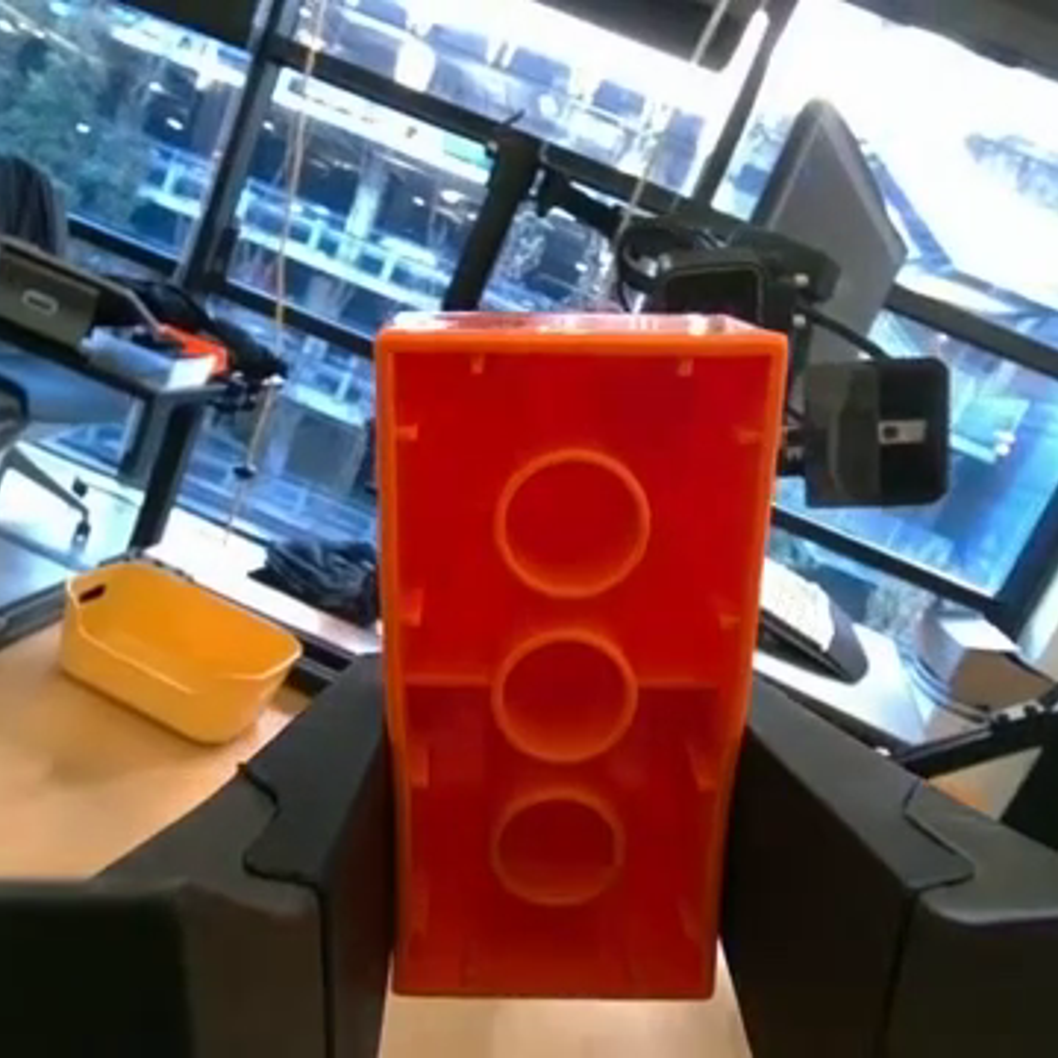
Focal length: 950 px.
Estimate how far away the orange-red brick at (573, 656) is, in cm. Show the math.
True size ≈ 3.2 cm
Edge pixels: (382, 654), (749, 658)
Apparent size = sqrt((749 - 382)^2 + (658 - 654)^2) = 367 px
Distance from the camera = focal length * true size / apparent size = 950 * 3.2 / 367 = 8.3 cm
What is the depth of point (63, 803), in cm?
52.2
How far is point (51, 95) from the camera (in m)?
3.483
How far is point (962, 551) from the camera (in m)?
3.371
